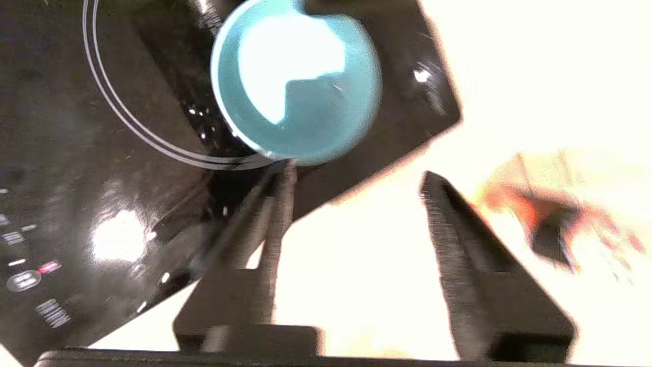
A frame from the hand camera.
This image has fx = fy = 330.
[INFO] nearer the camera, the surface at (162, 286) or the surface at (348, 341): surface at (162, 286)
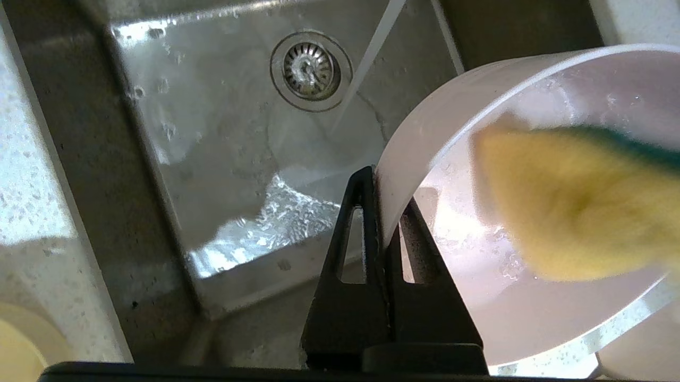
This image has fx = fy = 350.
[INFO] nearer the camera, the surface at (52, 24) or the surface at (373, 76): surface at (52, 24)
